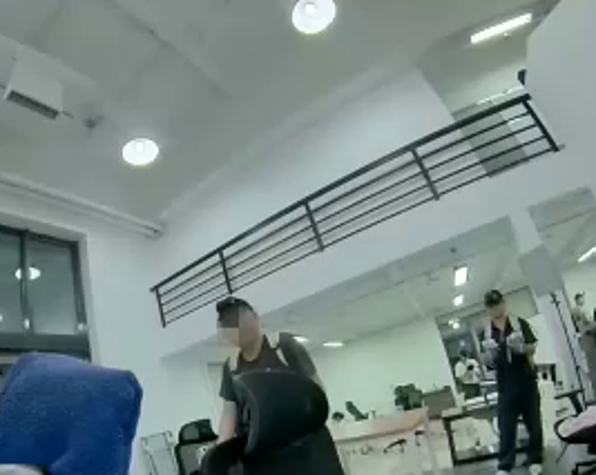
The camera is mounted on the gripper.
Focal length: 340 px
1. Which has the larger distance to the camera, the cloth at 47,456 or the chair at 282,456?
the chair
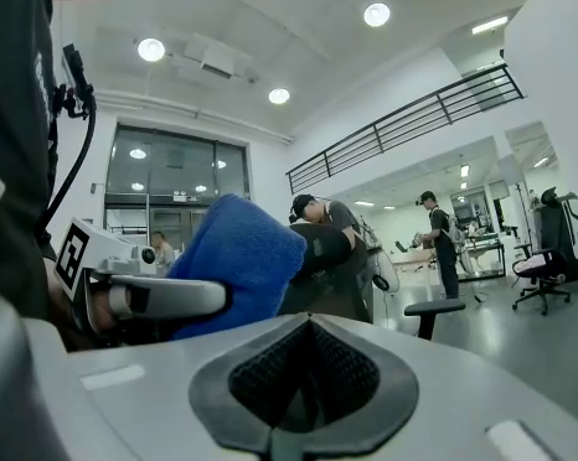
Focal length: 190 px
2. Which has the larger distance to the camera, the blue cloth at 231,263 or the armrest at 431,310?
the armrest
